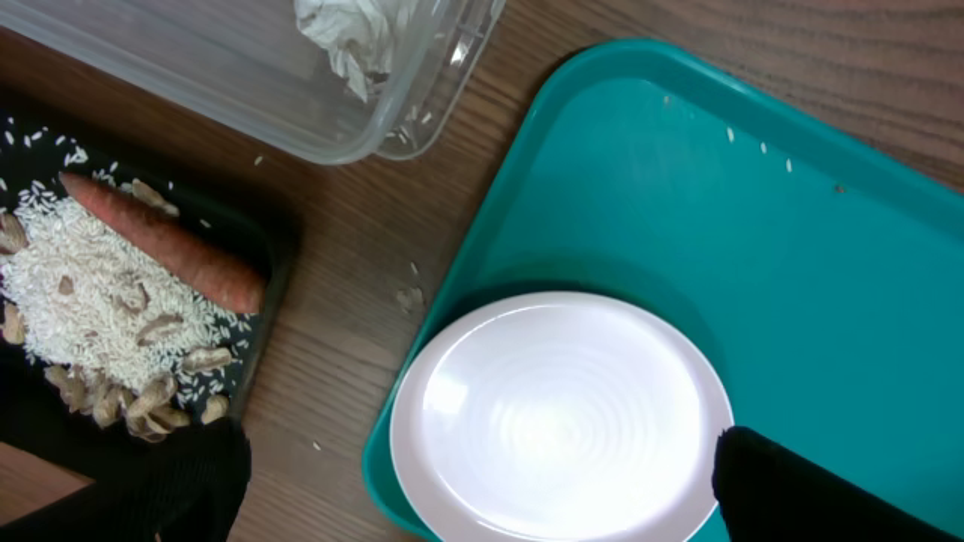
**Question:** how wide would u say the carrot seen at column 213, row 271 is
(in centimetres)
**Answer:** About 2 cm, judging by the image.

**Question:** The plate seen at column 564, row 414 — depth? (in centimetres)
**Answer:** The plate seen at column 564, row 414 sits about 29 cm away.

